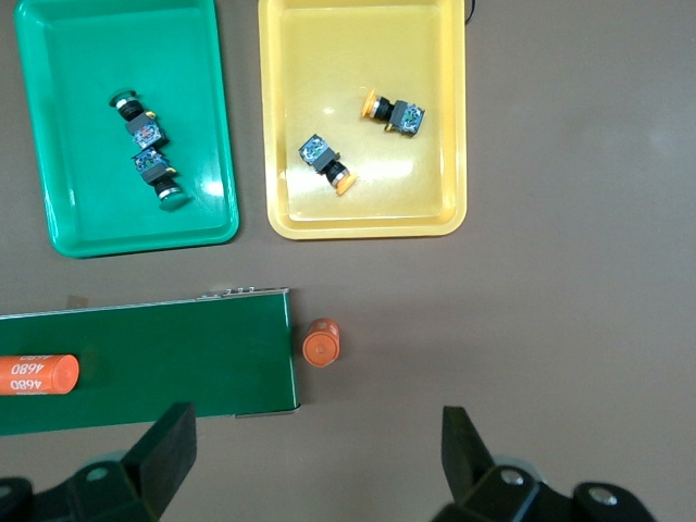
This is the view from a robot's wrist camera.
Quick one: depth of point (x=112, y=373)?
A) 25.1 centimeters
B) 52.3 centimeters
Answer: B)
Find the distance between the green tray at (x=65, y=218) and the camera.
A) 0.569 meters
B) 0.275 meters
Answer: A)
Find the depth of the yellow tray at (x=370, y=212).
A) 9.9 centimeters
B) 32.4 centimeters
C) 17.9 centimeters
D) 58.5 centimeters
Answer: D)
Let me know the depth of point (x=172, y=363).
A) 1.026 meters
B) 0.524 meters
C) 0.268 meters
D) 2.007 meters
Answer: B)
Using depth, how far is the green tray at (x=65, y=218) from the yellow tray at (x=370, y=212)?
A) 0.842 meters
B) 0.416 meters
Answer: B)
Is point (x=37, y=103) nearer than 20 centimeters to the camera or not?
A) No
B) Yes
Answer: A)
